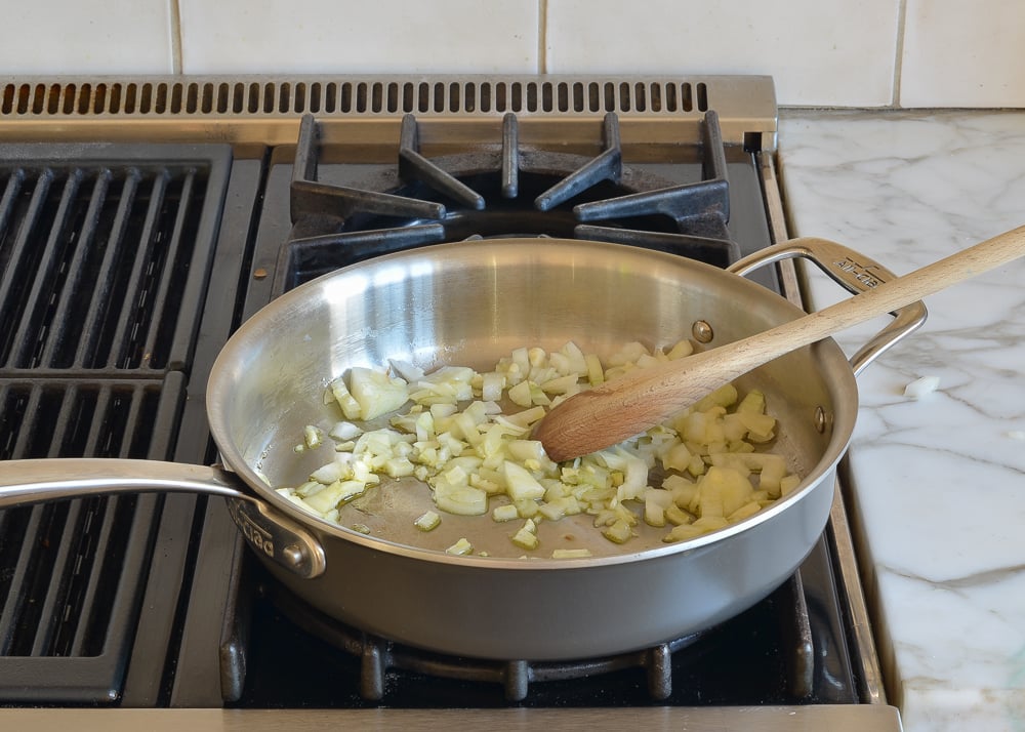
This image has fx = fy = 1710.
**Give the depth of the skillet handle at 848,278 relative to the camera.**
roughly 813mm

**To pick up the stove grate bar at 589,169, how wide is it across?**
roughly 13mm

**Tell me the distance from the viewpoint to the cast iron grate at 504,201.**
roughly 983mm

